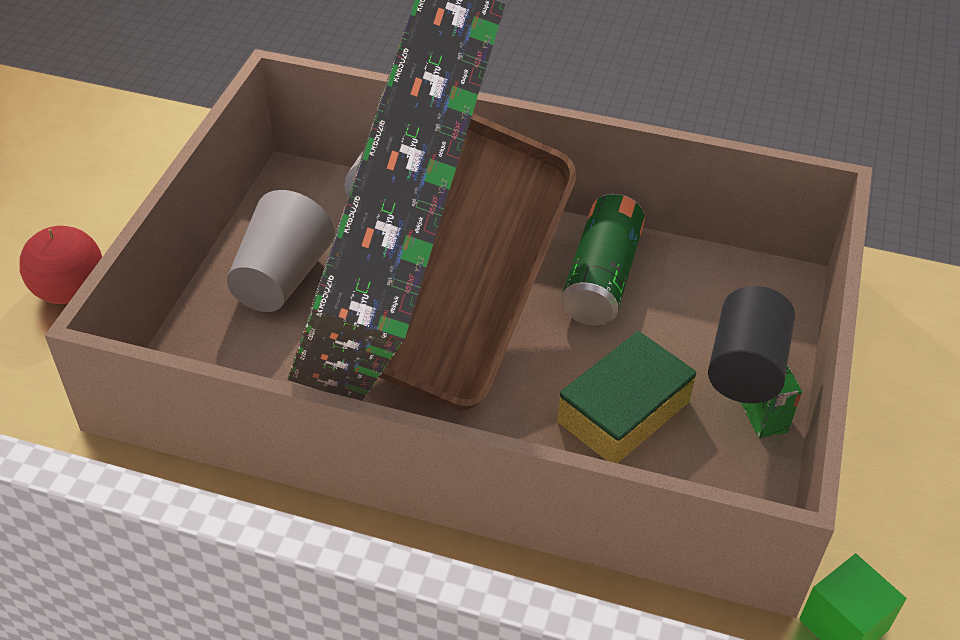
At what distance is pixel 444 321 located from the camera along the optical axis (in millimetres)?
1029

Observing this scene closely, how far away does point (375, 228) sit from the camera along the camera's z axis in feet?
2.568

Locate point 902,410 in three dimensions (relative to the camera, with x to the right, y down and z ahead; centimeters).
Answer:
(36.8, 7.9, 103.1)

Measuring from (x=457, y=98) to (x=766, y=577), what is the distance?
0.412 m

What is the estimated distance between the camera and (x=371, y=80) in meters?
1.145

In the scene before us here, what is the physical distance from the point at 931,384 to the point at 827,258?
0.527ft

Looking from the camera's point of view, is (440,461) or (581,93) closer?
(440,461)

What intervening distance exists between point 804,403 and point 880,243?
1.393 m

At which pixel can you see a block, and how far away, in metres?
(852, 603), 0.849 metres

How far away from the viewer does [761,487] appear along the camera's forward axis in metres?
0.969

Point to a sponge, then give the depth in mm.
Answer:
[625, 397], 979 mm

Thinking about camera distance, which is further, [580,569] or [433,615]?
[580,569]

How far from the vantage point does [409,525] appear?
37.09 inches

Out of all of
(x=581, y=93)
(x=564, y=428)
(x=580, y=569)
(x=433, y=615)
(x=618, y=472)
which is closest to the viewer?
(x=433, y=615)

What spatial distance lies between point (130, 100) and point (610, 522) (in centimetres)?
75.9

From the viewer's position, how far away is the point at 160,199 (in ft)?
3.356

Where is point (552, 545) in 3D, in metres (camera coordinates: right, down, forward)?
(0.056, 0.175, 0.918)

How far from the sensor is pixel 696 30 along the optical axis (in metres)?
2.800

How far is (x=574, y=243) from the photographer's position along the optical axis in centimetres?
116.2
